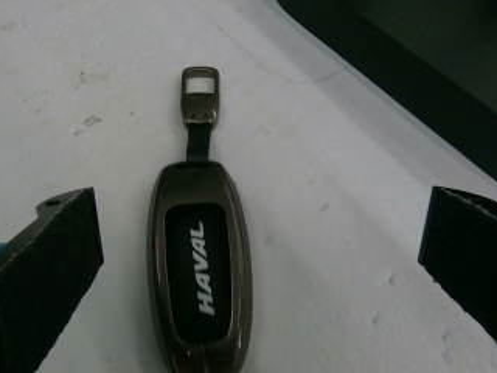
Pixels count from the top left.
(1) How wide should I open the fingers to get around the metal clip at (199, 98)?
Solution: 0.7 inches
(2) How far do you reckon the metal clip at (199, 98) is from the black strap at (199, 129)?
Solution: 0.8 inches
